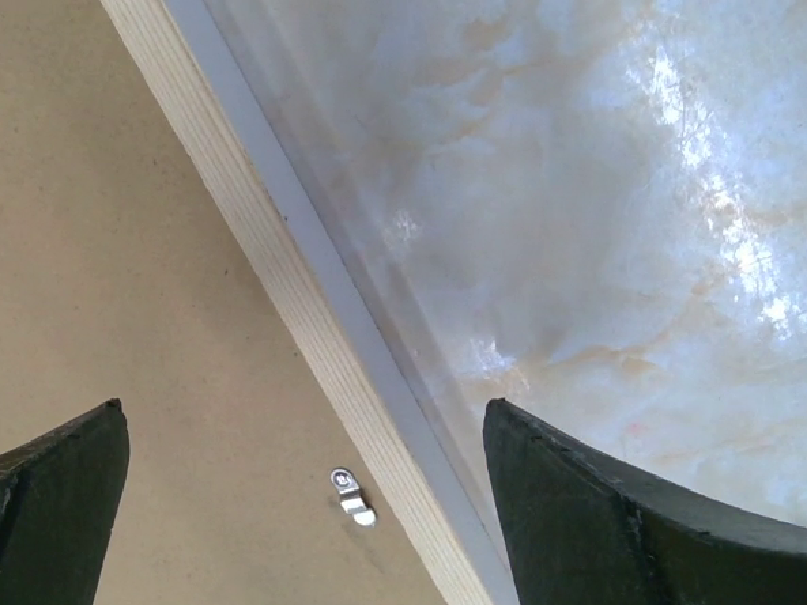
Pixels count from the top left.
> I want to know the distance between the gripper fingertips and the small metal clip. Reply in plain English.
The gap from the gripper tips to the small metal clip is around 7.4 cm.
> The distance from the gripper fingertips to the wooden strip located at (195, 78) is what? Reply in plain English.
The wooden strip located at (195, 78) sits 9.5 cm from the gripper's fingertips.
